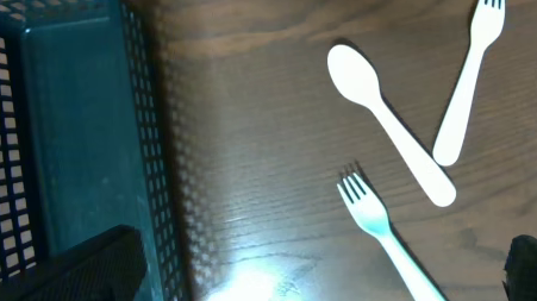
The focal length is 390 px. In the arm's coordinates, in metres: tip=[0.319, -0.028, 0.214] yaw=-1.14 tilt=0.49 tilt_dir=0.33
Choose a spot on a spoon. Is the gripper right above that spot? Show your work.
Spoon: at (353, 73)
Going straight down, the gripper lands at: (308, 179)
Gap right in the image ≈ 0.036 m
Gap up in the image ≈ 0.087 m
Image right, in the arm's axes = (cos(yaw), sin(yaw)) = (cos(-1.14), sin(-1.14)) = (0.418, -0.909)
Image up, in the arm's axes = (-sin(yaw), cos(yaw)) = (0.909, 0.418)
Move = gap right × image right + gap up × image up = 0.036 × (0.418, -0.909) + 0.087 × (0.909, 0.418) = (0.094, 0.004) m
New position = tip + move = (0.319, -0.028) + (0.094, 0.004) = (0.413, -0.024) m
Length of the move = √(0.094² + 0.004²) = 0.094 m
Lined up (within 0.02 m)? 0.094 ≥ 0.02, so no
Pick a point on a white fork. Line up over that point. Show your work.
White fork: at (487, 22)
Going straight down, the gripper lands at: (308, 179)
Gap right in the image ≈ 0.149 m
Gap up in the image ≈ 0.132 m
Image right, in the arm's axes = (cos(yaw), sin(yaw)) = (cos(-1.14), sin(-1.14)) = (0.418, -0.909)
Image up, in the arm's axes = (-sin(yaw), cos(yaw)) = (0.909, 0.418)
Move = gap right × image right + gap up × image up = 0.149 × (0.418, -0.909) + 0.132 × (0.909, 0.418) = (0.182, -0.080) m
New position = tip + move = (0.319, -0.028) + (0.182, -0.080) = (0.501, -0.108) m
Length of the move = √(0.182² + (-0.080)²) = 0.199 m
Lined up before the move (within 0.02 m)? 0.199 ≥ 0.02, so no
